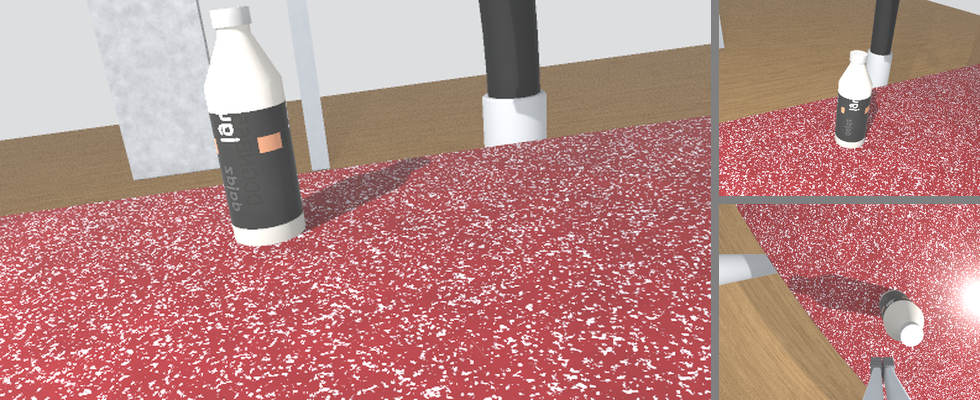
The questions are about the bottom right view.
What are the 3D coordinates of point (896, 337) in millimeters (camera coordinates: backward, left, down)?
(-303, -67, 53)

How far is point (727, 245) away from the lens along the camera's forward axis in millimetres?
1077

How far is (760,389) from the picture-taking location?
1253 mm

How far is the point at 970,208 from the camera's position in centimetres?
38.5

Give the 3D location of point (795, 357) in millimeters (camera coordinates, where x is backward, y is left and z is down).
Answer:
(-1179, 313, 321)

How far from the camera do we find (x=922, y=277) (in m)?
0.425

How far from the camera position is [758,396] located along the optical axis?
126.9 cm

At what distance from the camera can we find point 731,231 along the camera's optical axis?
106.0cm

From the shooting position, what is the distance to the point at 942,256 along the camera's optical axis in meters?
0.412

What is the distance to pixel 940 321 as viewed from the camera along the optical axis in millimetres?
441

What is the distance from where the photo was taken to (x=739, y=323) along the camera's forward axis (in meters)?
1.165
